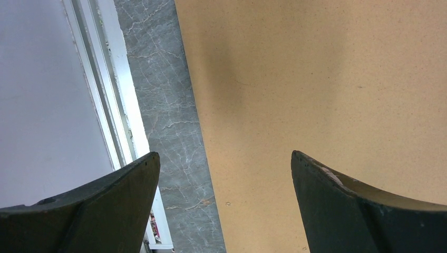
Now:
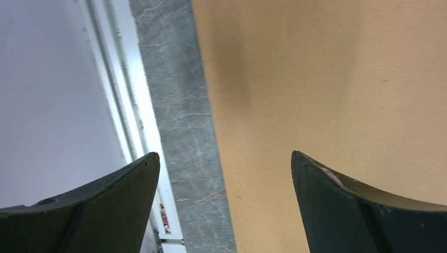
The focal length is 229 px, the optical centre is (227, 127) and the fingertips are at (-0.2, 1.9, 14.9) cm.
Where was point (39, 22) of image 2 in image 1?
[29, 35]
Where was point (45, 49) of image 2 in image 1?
[34, 61]
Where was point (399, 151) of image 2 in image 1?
[378, 153]
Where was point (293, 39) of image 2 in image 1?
[274, 49]
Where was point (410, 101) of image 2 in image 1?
[384, 106]
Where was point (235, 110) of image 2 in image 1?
[222, 117]
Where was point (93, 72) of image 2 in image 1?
[82, 83]
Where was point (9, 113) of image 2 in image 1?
out of view
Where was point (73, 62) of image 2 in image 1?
[62, 74]
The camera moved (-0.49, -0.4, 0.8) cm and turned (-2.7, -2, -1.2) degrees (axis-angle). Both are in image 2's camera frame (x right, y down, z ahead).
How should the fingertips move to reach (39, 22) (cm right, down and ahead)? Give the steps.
In image 1: (29, 35)
Lens distortion: small
Without the rotation = (29, 35) rotated by (2.7, 2, 1.2) degrees = (41, 21)
Parallax in x = 41 − 39 = 2 px, too small to triangulate
Estimated depth ≈ 20.5 cm
Right of the camera ≈ -17.1 cm
Down from the camera ≈ -9.5 cm
From the fingertips = (right, down, depth) − fingertips = (-17.1, -9.5, 20.5) − (-0.2, 1.9, 14.9) = (-16.9, -11.4, 5.6) cm
If I closed now, would that point be between the fingertips? no
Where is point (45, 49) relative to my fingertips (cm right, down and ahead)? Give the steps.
In image 1: (34, 61)
Lens distortion: small
Without the rotation = (34, 61) rotated by (2.7, 2, 1.2) degrees = (46, 47)
Parallax in y = 47 − 49 = -2 px, too small to triangulate
Estimated depth ≈ 21.0 cm
Right of the camera ≈ -17.0 cm
Down from the camera ≈ -7.3 cm
From the fingertips = (right, down, depth) − fingertips = (-17.0, -7.3, 21.0) − (-0.2, 1.9, 14.9) = (-16.8, -9.2, 6.1) cm
If I closed now, would that point be between the fingertips? no
